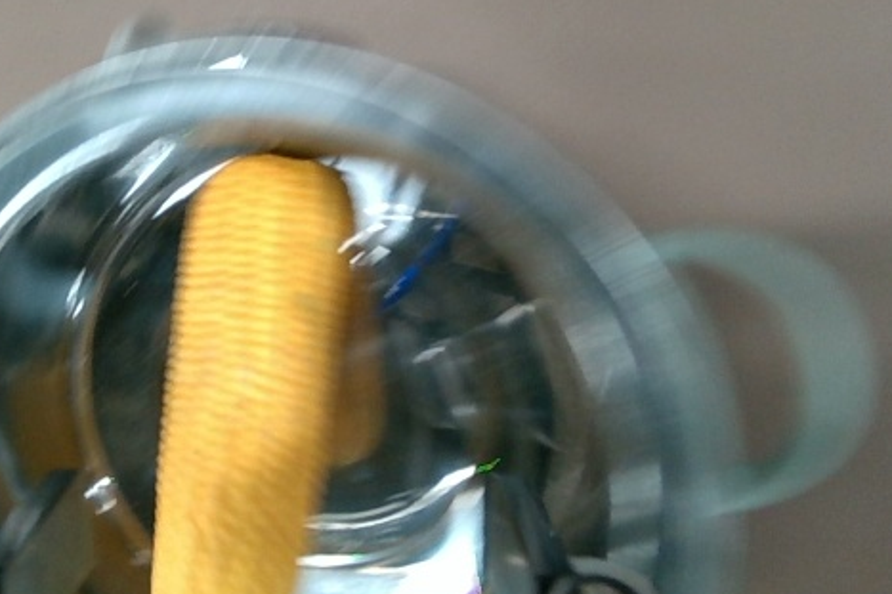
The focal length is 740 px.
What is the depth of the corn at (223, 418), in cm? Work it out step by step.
Real size ≈ 4.7 cm
Edge pixels: (164, 413), (331, 429)
Size in pixels = √((331 - 164)² + (429 - 413)²) = 168 px
Distance = focal length × real size / size in pixels = 740 × 4.7 / 168 = 20.7 cm
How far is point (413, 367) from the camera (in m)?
0.240
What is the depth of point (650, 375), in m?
0.208
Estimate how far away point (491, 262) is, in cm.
23.0
